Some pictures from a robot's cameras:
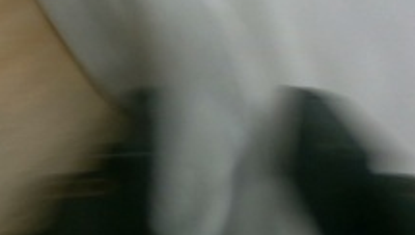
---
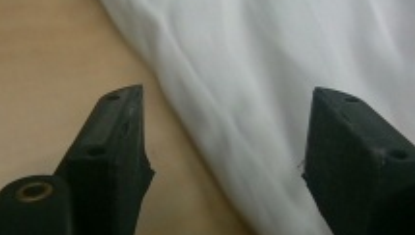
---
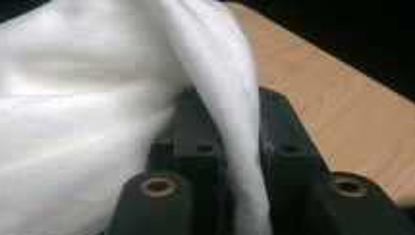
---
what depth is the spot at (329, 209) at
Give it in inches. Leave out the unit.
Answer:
2.7
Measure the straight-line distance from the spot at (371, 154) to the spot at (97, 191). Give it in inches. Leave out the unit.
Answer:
15.4
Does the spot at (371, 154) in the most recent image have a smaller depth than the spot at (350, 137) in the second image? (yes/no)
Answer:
no
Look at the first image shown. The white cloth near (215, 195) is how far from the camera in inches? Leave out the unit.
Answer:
3.6
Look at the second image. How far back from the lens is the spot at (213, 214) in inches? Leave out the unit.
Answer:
5.8
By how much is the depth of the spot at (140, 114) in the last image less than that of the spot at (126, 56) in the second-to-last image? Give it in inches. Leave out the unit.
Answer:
2.5
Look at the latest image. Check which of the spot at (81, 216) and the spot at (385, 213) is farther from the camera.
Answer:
spot at (81, 216)
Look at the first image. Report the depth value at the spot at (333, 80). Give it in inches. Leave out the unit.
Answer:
4.8
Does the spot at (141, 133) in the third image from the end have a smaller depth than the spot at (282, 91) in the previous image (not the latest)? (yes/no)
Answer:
yes
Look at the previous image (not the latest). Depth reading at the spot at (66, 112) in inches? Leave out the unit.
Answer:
6.2
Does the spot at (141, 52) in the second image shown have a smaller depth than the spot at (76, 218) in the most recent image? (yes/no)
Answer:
no
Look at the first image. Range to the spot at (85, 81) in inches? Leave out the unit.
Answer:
3.7
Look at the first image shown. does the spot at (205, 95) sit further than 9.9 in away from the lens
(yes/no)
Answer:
no
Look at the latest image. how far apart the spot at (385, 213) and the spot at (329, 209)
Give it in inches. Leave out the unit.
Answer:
0.3
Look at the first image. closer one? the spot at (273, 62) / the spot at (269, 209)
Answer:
spot at (269, 209)
